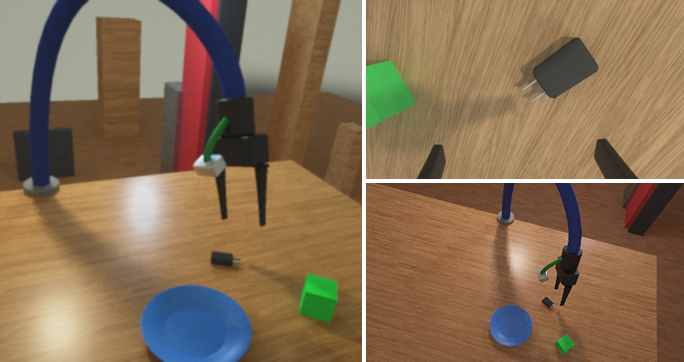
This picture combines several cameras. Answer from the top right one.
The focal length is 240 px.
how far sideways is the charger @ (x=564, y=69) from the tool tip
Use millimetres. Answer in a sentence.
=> Lining my fingers up with the charger @ (x=564, y=69) takes a sideways move of 39 millimetres right.
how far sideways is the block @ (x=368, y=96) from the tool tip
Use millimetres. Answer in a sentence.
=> Lining my fingers up with the block @ (x=368, y=96) takes a sideways move of 132 millimetres left.
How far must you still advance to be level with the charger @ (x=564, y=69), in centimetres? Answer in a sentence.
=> Only counting the approach direction, the charger @ (x=564, y=69) is forward of the fingertip plane by 7 centimetres.
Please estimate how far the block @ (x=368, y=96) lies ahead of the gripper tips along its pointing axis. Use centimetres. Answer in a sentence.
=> Moving straight along its axis, the tool tip reaches the level of the block @ (x=368, y=96) after 9 centimetres.
